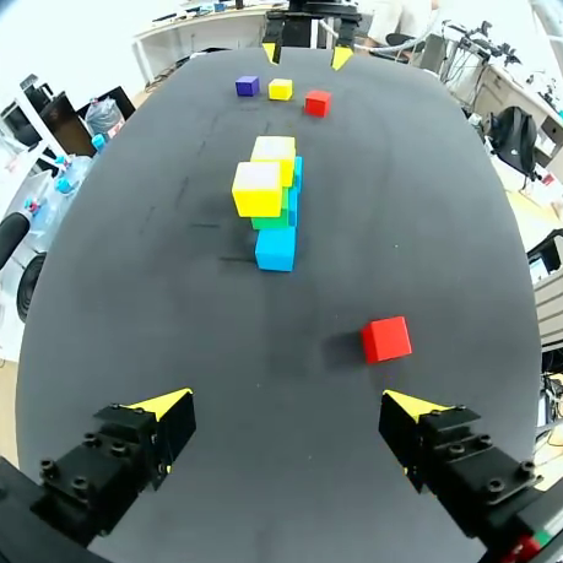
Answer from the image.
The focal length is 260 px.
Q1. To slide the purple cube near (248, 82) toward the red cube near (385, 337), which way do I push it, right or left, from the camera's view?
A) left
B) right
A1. B

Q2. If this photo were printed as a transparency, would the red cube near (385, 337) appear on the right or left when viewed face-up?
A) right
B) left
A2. A

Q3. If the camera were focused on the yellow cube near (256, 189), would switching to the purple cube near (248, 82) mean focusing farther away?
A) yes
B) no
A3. A

